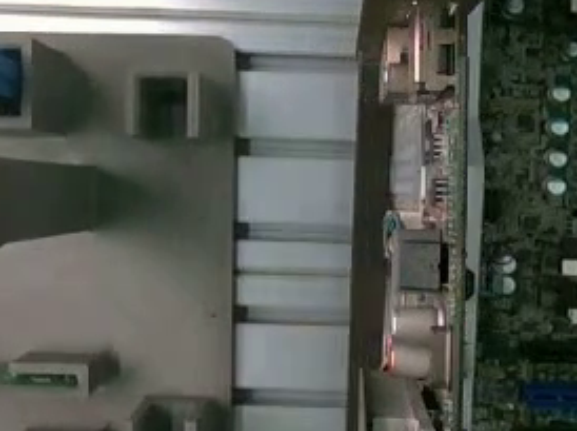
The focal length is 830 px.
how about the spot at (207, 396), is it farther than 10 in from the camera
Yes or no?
yes
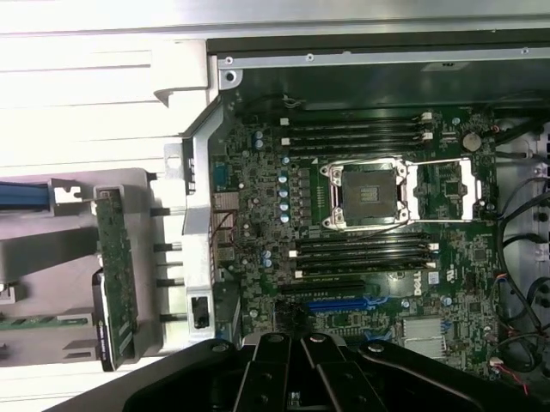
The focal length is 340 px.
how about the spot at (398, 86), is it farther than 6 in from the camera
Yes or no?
yes
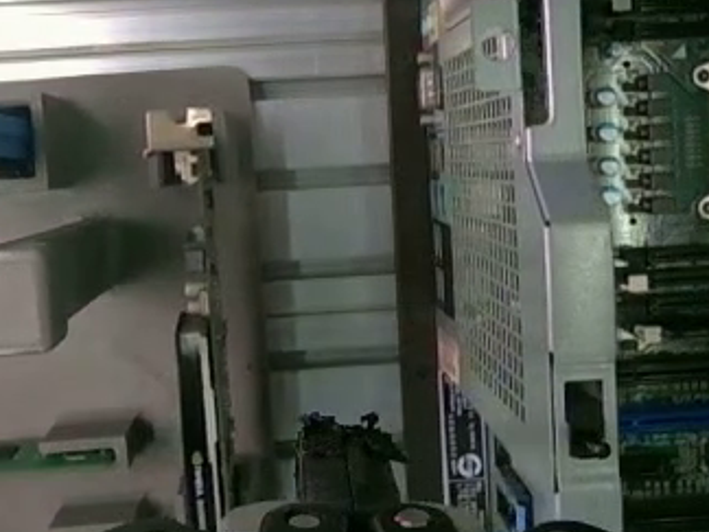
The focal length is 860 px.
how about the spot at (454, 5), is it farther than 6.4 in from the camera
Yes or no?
yes
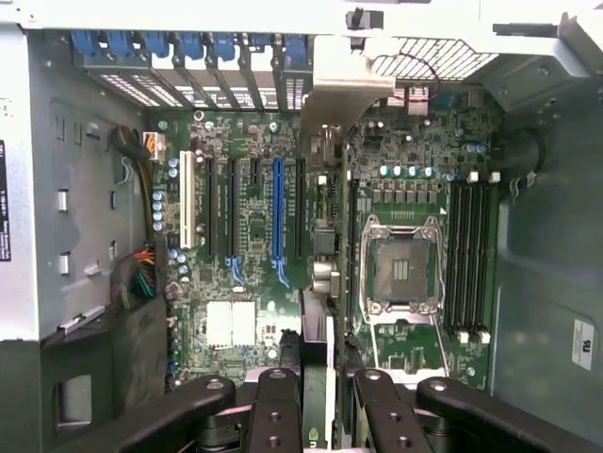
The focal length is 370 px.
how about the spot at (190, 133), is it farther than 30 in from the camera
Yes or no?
no
